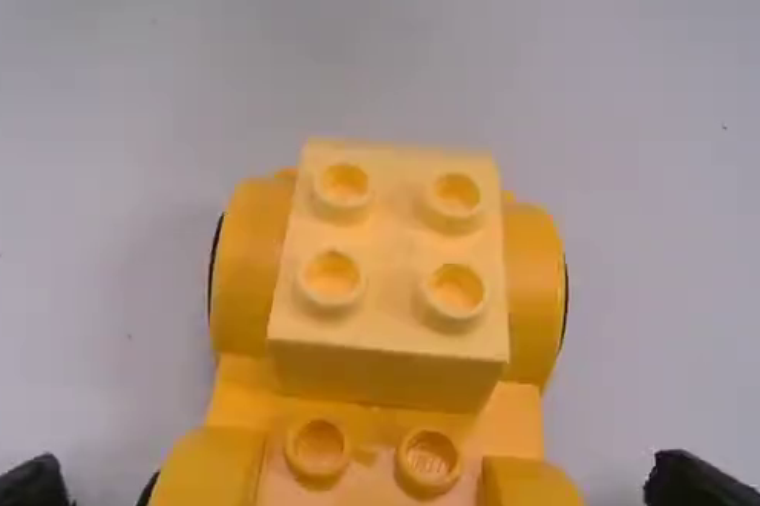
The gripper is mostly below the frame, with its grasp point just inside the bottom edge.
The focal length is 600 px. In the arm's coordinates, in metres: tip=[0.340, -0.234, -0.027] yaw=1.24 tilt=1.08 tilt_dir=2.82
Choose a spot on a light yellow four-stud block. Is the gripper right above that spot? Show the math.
Light yellow four-stud block: pixel (391, 266)
Spot straight below the gripper: (360, 486)
Gap right in the picture ≈ 0.005 m
Gap up in the picture ≈ 0.024 m
Picture right, in the arm's axes = (cos(yaw), sin(yaw)) = (cos(1.24), sin(1.24)) = (0.325, 0.946)
Picture up, in the arm's axes = (-sin(yaw), cos(yaw)) = (-0.946, 0.325)
Move = gap right × picture right + gap up × picture up = 0.005 × (0.325, 0.946) + 0.024 × (-0.946, 0.325) = (-0.021, 0.013) m
New position = tip + move = (0.340, -0.234) + (-0.021, 0.013) = (0.319, -0.221) m
Length of the move = √((-0.021)² + 0.013²) = 0.025 m
Lined up (within 0.02 m)? 0.025 ≥ 0.02, so no
